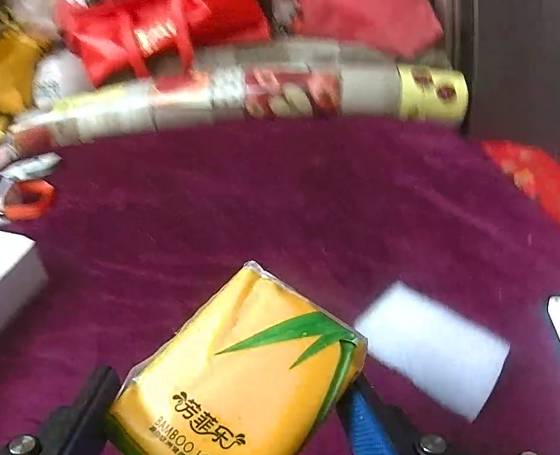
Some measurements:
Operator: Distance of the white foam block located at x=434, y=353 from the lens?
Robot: About 7.2 inches
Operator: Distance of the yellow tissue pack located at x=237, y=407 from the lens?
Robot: About 3.4 inches
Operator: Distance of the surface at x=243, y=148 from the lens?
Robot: About 19.1 inches
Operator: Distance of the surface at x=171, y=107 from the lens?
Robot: About 23.0 inches
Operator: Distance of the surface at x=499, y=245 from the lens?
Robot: About 11.6 inches
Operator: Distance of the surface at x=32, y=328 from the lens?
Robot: About 8.7 inches
